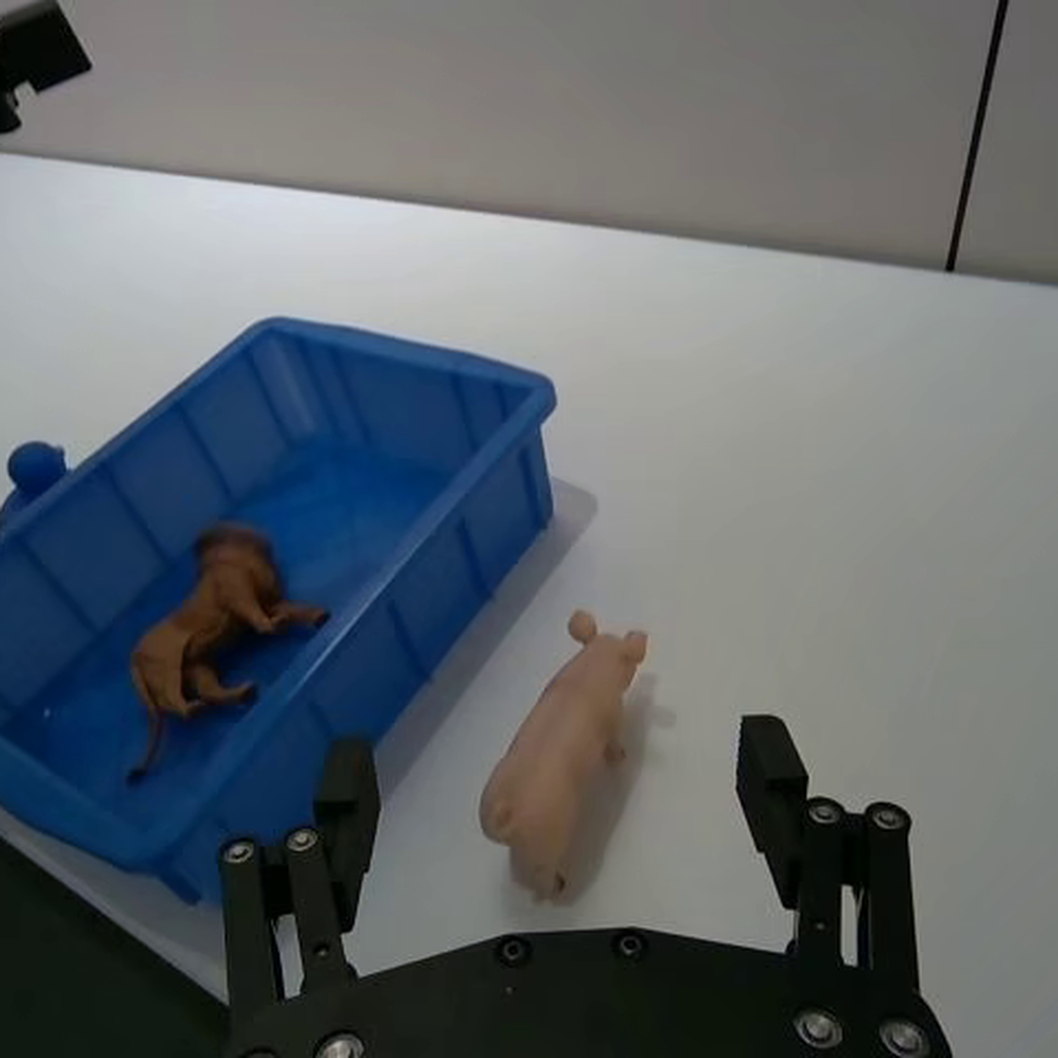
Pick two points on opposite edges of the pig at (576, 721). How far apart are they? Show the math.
Physical size ≈ 8.3 cm
Opposite edges: (512, 864), (615, 637)
Apparent size = √((615 − 512)² + (864 − 637)²) = 249 px
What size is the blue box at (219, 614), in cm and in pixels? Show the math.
Physical size ≈ 24.7 cm
Opposite edges: (0, 802), (509, 366)
Apparent size = √((509 − 0)² + (802 − 366)²) = 670 px
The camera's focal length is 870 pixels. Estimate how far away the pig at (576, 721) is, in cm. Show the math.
Depth = focal length × physical size ÷ apparent size = 870 × 8.3 ÷ 249 = 29.0 cm
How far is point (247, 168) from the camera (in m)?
0.746
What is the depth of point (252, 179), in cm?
75.3
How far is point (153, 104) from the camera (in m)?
0.751
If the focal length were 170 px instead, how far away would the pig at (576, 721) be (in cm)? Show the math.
Depth = focal length × physical size ÷ apparent size = 170 × 8.3 ÷ 249 = 5.7 cm
